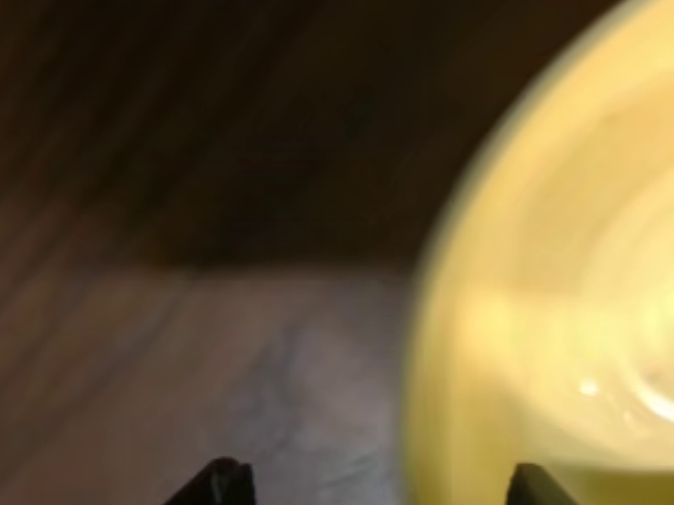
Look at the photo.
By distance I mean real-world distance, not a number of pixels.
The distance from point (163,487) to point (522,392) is 72 mm.
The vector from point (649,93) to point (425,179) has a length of 39 mm.
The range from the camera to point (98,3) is 126 mm.
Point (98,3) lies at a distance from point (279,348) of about 67 mm.
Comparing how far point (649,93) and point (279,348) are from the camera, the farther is point (279,348).
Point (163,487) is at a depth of 147 mm.
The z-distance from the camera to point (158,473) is 147 mm.
